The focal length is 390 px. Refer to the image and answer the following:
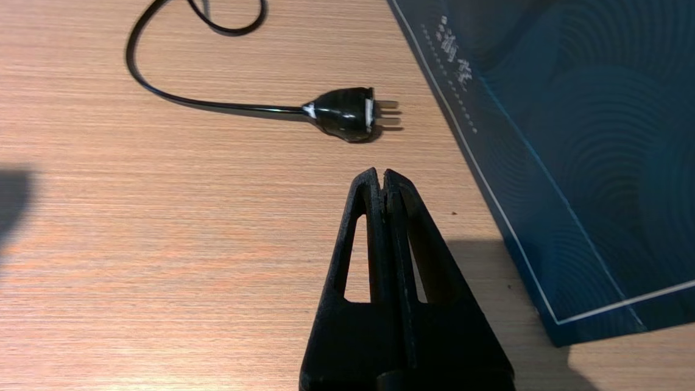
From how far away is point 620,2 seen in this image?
125mm

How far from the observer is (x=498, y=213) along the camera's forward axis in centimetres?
22.1

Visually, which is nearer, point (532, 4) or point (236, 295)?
point (532, 4)

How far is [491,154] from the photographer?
215mm

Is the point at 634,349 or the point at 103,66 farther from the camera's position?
the point at 103,66

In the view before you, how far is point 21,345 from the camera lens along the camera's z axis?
185 mm

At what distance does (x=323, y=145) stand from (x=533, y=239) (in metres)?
0.129

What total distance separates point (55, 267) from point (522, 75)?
24.5 cm

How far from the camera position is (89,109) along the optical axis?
0.808 feet

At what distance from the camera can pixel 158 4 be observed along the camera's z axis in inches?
11.41

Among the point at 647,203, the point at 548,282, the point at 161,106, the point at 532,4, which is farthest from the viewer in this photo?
the point at 161,106

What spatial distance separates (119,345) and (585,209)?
0.709ft

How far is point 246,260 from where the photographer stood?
0.209m

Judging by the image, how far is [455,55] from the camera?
0.733ft

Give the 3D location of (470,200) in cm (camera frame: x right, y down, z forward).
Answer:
(7.2, 0.3, 23.4)

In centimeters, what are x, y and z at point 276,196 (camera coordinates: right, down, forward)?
(-4.1, 0.0, 22.7)

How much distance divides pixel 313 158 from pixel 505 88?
0.112 meters

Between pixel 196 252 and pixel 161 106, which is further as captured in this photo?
pixel 161 106

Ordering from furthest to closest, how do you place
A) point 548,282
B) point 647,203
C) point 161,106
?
point 161,106, point 548,282, point 647,203

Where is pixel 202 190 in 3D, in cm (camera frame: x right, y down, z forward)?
(-8.2, -0.3, 22.6)

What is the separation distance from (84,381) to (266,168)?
0.135 meters

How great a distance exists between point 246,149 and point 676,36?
0.201 meters

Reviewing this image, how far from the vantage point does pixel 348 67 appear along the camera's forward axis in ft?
0.901
